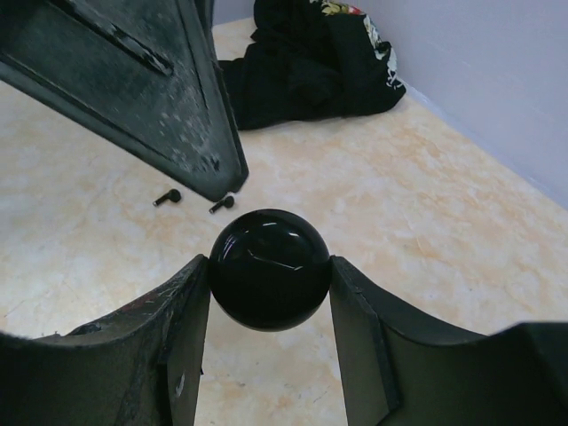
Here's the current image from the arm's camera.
> What's the depth of pixel x=81, y=219 in this frame? I need it in centimetres.
39 centimetres
> What's the depth of pixel x=100, y=169 in this frame? I need it in centimetres.
43 centimetres
> What's the depth of pixel x=317, y=378 in this frame? I need it in centimetres.
33 centimetres
> What's the depth of pixel x=252, y=401 in this frame? I need it in centimetres.
31 centimetres
> What's the depth of pixel x=465, y=235 in this frame? I need it in centimetres.
45 centimetres
> What's the depth of pixel x=227, y=27 in this frame? I need it in centimetres.
68 centimetres
> depth from camera for pixel x=290, y=103
I need it in centimetres.
51 centimetres
> what's the real distance pixel x=227, y=27 to pixel x=81, y=219
I need it in centimetres.
49 centimetres
